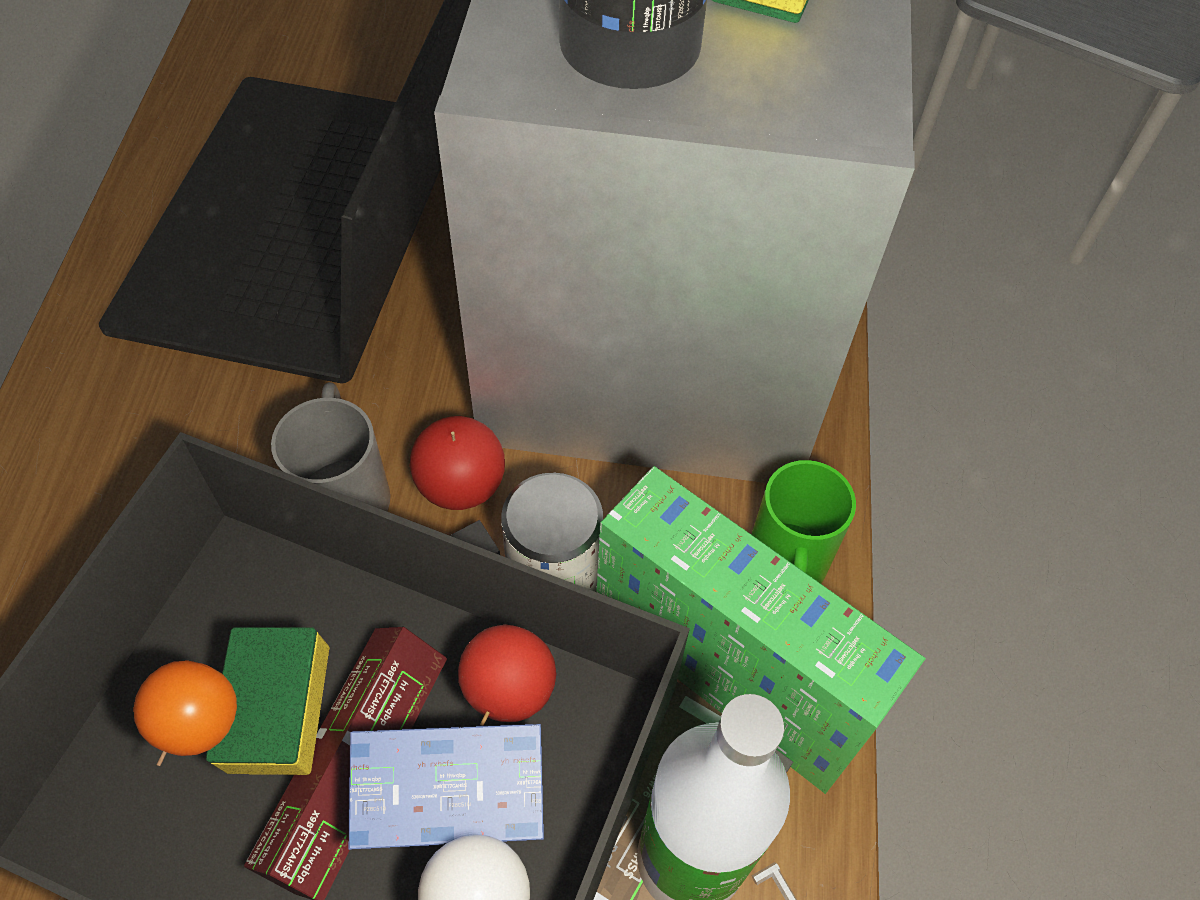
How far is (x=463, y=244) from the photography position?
0.735 metres

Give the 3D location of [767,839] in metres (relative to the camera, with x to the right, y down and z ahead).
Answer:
(0.092, 0.213, 0.599)

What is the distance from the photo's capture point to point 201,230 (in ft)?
3.470

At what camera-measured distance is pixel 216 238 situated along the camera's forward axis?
3.454ft

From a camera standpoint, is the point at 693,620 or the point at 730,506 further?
the point at 730,506

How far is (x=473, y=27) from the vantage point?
0.683 metres

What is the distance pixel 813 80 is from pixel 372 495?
17.92 inches

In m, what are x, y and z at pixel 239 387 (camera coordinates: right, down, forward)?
(-0.321, -0.056, 0.977)

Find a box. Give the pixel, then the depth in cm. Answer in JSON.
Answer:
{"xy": [445, 785], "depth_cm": 68.6}

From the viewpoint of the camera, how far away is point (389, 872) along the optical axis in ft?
2.501

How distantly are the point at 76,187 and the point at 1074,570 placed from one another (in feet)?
6.809

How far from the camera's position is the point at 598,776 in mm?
801

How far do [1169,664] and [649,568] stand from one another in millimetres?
1402

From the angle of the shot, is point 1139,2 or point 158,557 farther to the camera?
point 1139,2

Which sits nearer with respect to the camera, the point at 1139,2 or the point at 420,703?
the point at 420,703

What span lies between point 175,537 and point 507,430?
0.275m

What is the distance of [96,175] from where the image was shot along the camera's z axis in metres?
2.291

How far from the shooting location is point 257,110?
1.147 metres

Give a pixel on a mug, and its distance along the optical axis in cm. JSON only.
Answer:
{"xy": [806, 511], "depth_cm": 89.1}
